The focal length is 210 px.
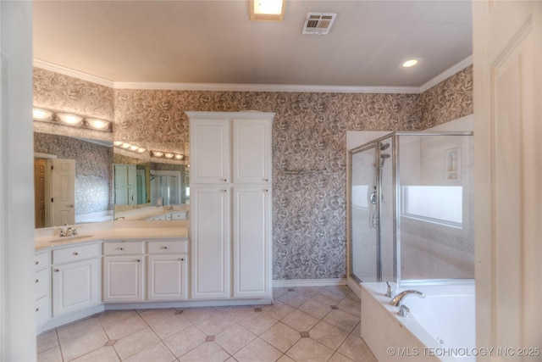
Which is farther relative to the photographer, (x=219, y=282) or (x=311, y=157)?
(x=311, y=157)

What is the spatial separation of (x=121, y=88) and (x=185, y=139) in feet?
3.36

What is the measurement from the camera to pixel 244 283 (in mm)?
2295

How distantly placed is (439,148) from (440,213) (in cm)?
72

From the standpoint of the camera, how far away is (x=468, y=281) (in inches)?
80.2

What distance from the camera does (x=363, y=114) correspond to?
112 inches

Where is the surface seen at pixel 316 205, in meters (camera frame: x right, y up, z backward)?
(0.60, -0.33, -2.81)

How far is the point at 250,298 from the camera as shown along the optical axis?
7.63 ft

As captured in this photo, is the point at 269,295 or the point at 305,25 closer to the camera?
the point at 305,25

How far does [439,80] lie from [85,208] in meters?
4.45

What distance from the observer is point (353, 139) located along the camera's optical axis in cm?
282

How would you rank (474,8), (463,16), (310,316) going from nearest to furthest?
(474,8) < (463,16) < (310,316)

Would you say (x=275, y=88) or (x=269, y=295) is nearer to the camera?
(x=269, y=295)

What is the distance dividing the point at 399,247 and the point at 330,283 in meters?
1.15

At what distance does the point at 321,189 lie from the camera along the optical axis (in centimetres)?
281

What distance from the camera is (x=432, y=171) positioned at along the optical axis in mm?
2480

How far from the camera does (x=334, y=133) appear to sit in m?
2.83

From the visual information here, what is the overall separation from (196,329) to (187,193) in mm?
1448

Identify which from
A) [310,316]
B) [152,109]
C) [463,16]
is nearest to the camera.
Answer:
[463,16]

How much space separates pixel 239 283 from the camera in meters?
2.29

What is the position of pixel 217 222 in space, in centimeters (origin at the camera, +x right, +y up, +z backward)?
(-58, -45, -227)

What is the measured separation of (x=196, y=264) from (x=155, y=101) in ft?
6.87

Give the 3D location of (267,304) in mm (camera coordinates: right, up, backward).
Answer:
(-43, -1382, -2363)
